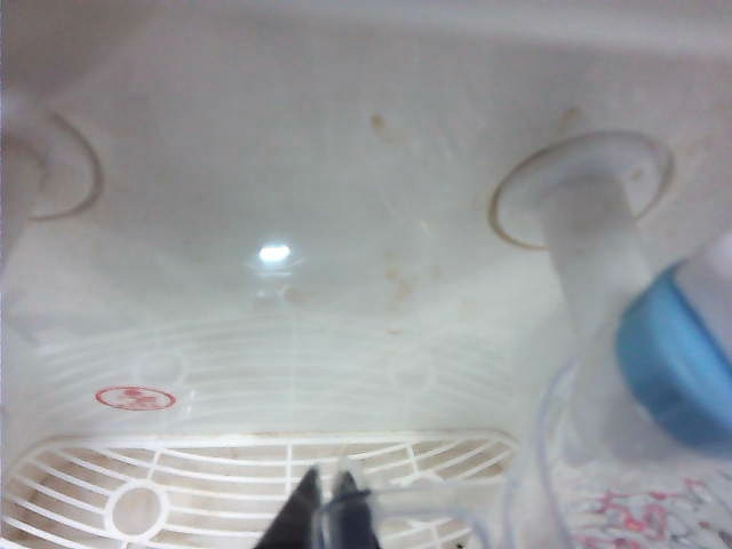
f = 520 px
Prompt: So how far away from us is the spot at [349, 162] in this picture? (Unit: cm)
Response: The camera sees the spot at [349, 162] at a depth of 9 centimetres.

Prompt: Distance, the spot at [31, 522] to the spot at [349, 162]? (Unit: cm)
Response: The vector from the spot at [31, 522] to the spot at [349, 162] has a length of 21 centimetres.

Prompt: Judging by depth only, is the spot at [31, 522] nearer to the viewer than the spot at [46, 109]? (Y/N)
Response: N

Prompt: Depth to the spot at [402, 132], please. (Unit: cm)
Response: The spot at [402, 132] is at a depth of 8 centimetres.

